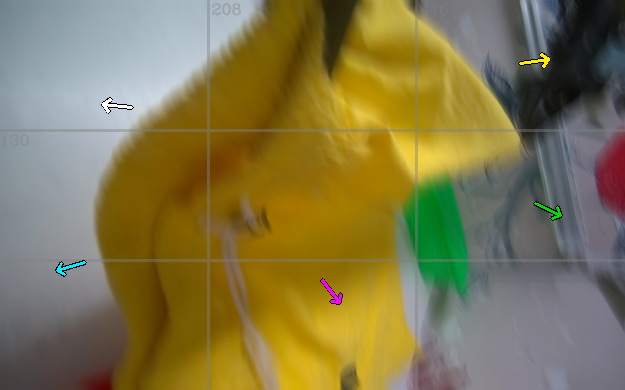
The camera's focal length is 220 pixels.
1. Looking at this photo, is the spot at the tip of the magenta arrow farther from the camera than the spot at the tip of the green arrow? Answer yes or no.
no
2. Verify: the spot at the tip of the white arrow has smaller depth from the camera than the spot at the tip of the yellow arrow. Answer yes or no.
yes
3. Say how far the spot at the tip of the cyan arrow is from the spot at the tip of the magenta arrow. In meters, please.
0.272
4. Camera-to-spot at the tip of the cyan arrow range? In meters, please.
0.138
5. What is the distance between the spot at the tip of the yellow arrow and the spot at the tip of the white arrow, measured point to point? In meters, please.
0.586
